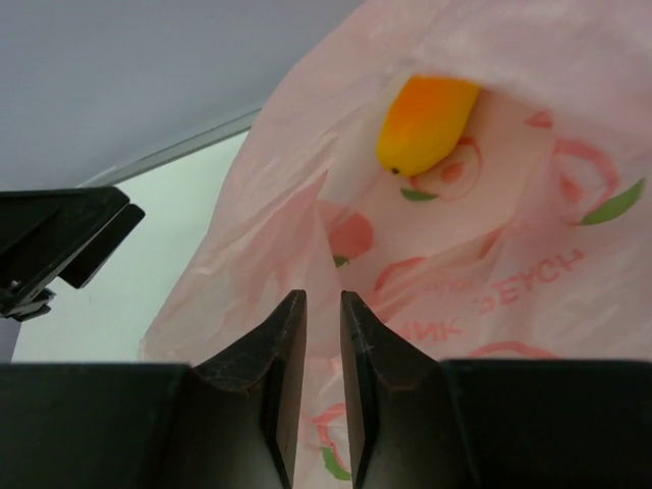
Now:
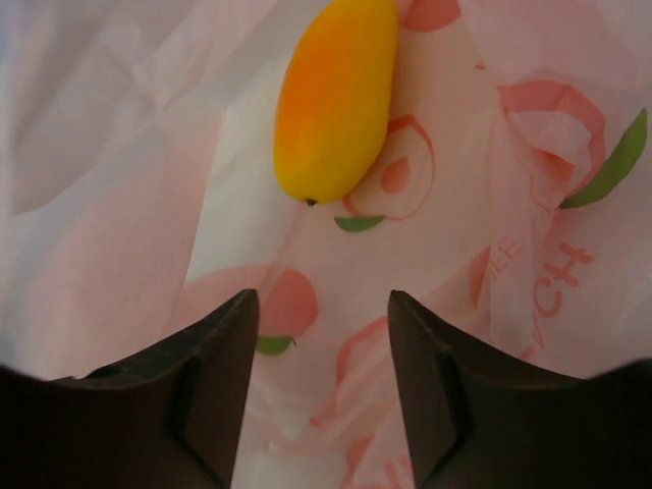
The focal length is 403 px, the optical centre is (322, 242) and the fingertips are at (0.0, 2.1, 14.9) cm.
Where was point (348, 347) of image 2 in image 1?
[388, 271]
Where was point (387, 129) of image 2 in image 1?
[458, 141]
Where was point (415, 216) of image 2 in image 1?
[458, 200]
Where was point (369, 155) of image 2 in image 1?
[441, 153]
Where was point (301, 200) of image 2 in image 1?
[387, 169]
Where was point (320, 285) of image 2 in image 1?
[378, 228]
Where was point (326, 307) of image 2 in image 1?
[379, 243]
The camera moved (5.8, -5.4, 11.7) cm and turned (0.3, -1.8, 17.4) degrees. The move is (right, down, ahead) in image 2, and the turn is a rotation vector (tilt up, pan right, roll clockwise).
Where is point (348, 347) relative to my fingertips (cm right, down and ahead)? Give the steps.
In image 1: (388, 271)
Lens distortion: small
Without the rotation = (388, 271) rotated by (-0.3, 1.8, -17.4) degrees = (407, 250)
Parallax in y = 250 − 347 = -97 px
Pixels from centre = 250 − 242 = 8 px
Depth = (focal length × move down − pixels from centre × move ahead) / parallax = (403 × (-5.4) − 8 × 11.7) / (-97) = (-2176.2 − 93.6) / (-97) = -2269.8 / (-97) = 23.4 cm
Right of the camera = (x − centre x) × depth / focal length = (348 − 322) × 23.4 / 403 = 1.5 cm
Down from the camera = (y − centre y) × depth / focal length = (347 − 242) × 23.4 / 403 = 6.1 cm
Offset = (right, down, depth) − fingertips = (1.5, 6.1, 23.4) − (0.0, 2.1, 14.9) = (1.5, 4.0, 8.5) cm
If I closed now, would that point be between the fingertips? no
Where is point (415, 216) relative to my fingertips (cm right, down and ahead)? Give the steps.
In image 1: (458, 200)
Lens distortion: small
Without the rotation = (458, 200) rotated by (-0.3, 1.8, -17.4) degrees = (453, 161)
Parallax in y = 161 − 216 = -55 px
Pixels from centre = 161 − 242 = -81 px
Depth = (focal length × move down − pixels from centre × move ahead) / parallax = (403 × (-5.4) − (-81) × 11.7) / (-55) = (-2176.2 − (-947.7)) / (-55) = -1228.5 / (-55) = 22.3 cm
Right of the camera = (x − centre x) × depth / focal length = (415 − 322) × 22.3 / 403 = 5.1 cm
Down from the camera = (y − centre y) × depth / focal length = (216 − 242) × 22.3 / 403 = -1.4 cm
Offset = (right, down, depth) − fingertips = (5.1, -1.4, 22.3) − (0.0, 2.1, 14.9) = (5.1, -3.5, 7.4) cm
If I closed now, would that point be between the fingertips? no
